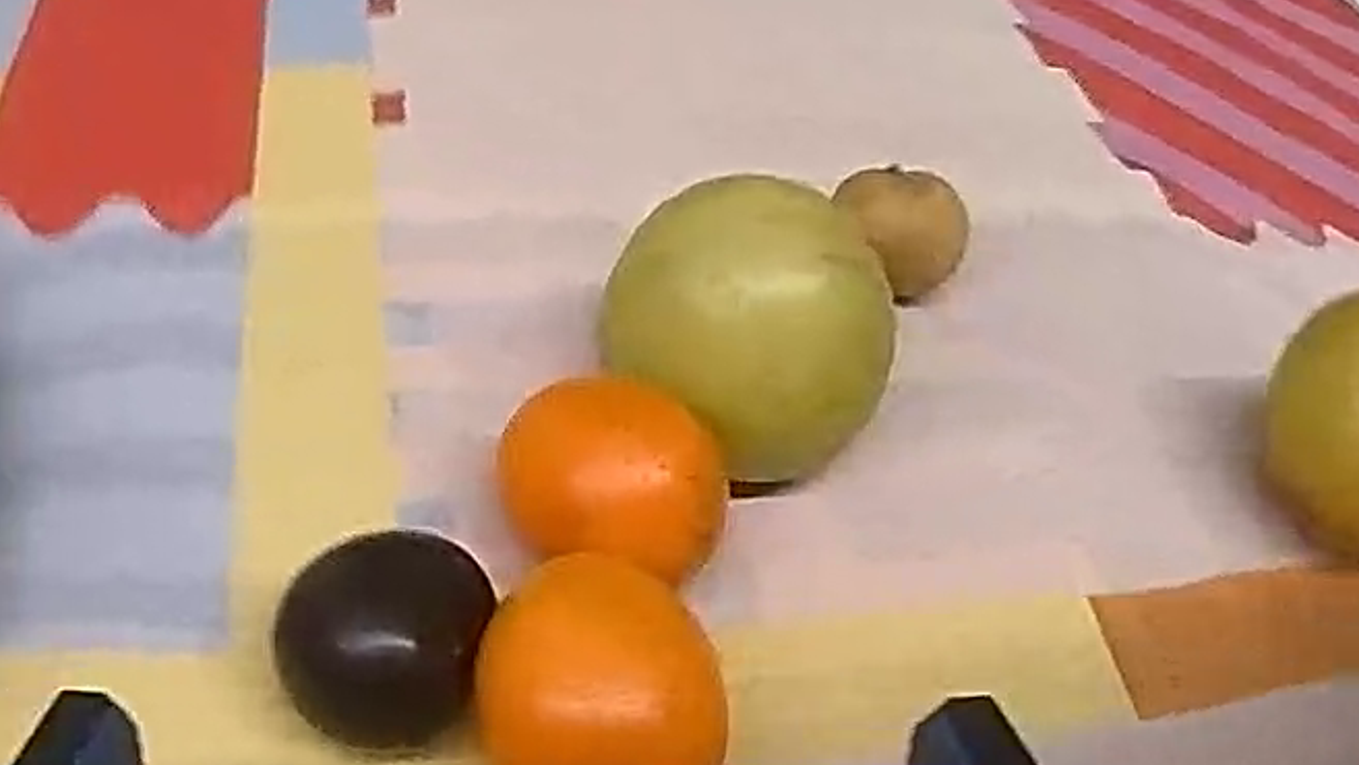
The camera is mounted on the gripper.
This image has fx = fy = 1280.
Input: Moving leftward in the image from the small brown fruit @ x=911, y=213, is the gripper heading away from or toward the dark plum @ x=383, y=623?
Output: toward
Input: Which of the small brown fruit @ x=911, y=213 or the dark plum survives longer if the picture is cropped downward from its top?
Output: the dark plum
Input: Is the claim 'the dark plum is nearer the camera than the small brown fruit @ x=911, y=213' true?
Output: yes
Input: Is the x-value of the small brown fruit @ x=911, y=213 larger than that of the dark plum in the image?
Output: yes
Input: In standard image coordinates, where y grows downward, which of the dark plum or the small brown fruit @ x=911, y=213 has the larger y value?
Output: the dark plum
